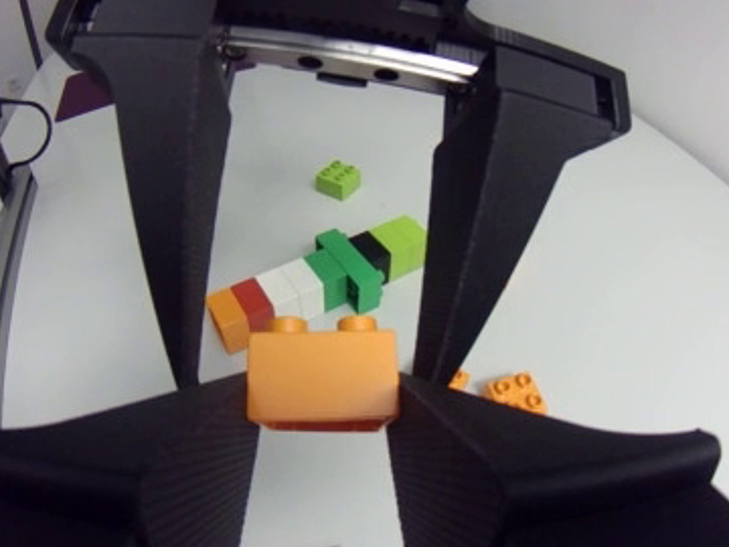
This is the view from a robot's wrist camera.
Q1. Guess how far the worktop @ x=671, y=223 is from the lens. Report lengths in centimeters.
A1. 43.3

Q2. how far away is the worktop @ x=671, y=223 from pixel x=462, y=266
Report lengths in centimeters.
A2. 47.1

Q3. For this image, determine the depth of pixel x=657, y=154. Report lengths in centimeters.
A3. 54.4

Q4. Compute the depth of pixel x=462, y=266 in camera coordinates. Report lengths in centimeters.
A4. 9.7

